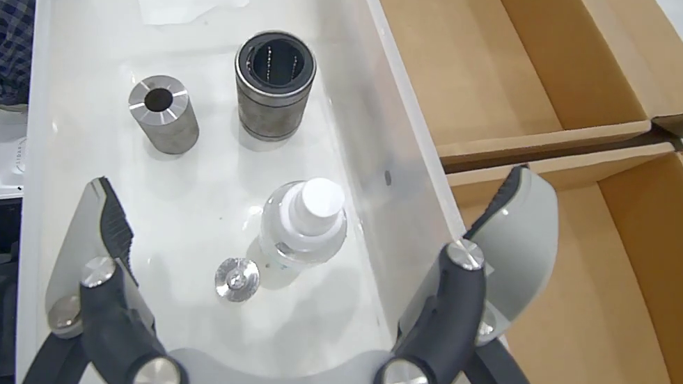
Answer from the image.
Is the bin at x=402, y=94 found to the left or right of the large cylinder in this wrist-cam image?
Answer: right
In the robot's view, is the large cylinder wider than 10 centimetres? (yes/no)
Answer: no
